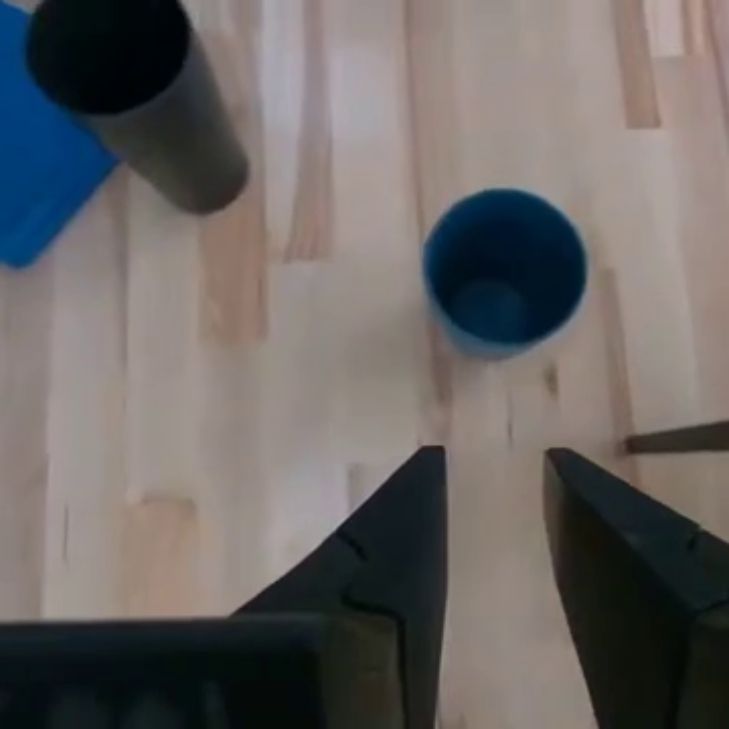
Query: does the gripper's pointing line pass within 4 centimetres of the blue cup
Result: yep
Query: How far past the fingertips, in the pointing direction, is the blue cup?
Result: Looks like 28.0 centimetres.
